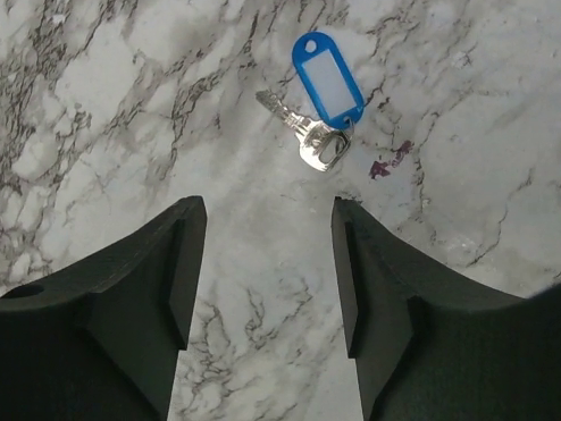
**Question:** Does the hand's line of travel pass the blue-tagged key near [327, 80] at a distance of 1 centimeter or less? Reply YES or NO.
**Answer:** NO.

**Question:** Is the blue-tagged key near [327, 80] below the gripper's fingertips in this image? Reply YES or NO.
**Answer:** NO.

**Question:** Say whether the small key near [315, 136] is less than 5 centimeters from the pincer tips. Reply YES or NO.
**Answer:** NO.

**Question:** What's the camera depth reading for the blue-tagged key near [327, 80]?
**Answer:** 21.2 centimeters.

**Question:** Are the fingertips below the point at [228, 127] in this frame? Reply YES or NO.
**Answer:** YES.

